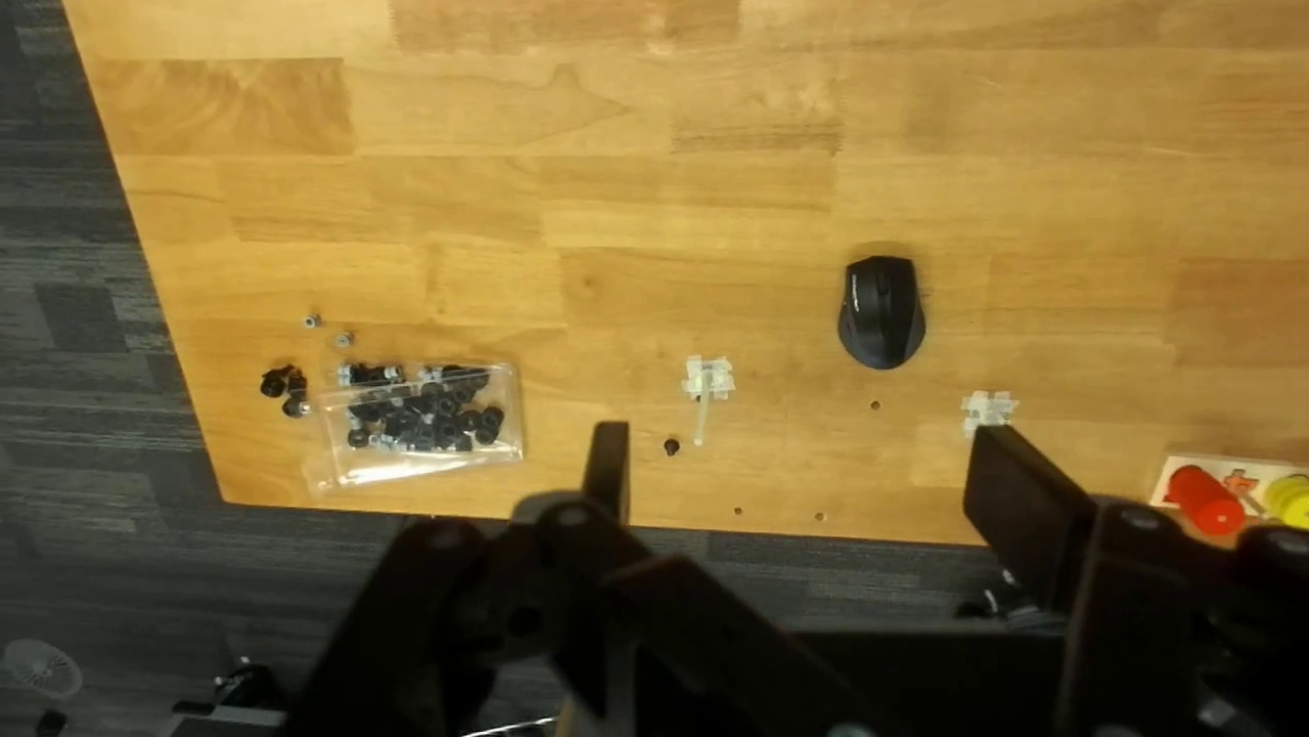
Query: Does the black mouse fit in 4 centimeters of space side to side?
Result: Nope.
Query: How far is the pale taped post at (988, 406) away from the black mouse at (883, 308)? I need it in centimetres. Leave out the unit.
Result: 14.7
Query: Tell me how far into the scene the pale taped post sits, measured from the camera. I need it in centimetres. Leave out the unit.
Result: 67.7
